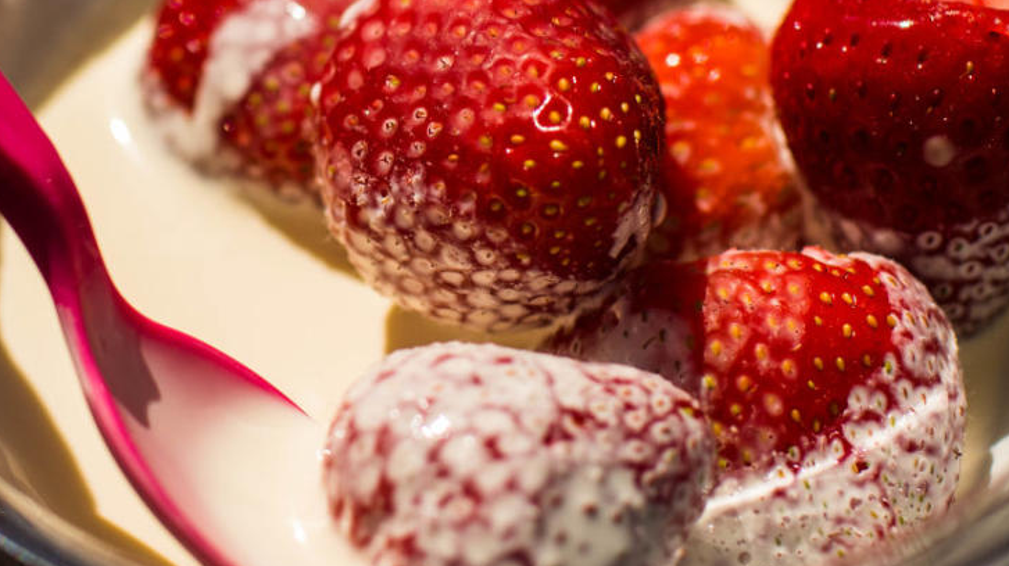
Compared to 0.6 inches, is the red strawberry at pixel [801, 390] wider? Yes.
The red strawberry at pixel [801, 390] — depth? Looks like 15.1 centimeters.
